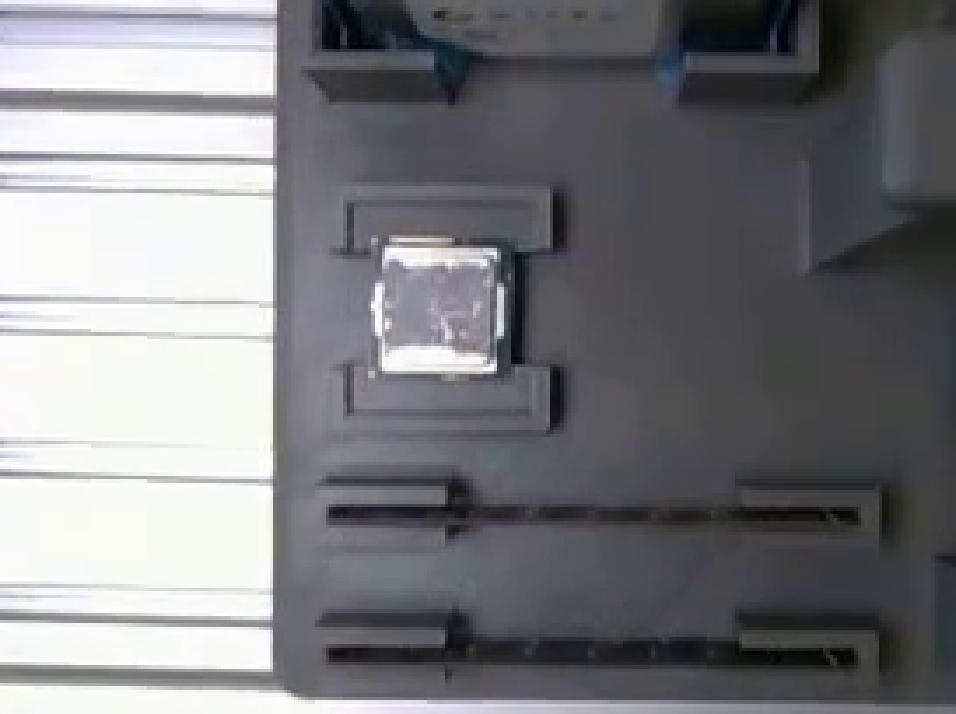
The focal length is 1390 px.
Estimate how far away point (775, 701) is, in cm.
37.8
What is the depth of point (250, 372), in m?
0.38
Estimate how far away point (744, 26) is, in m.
0.34
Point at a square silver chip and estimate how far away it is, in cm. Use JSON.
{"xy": [442, 288], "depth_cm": 35.9}
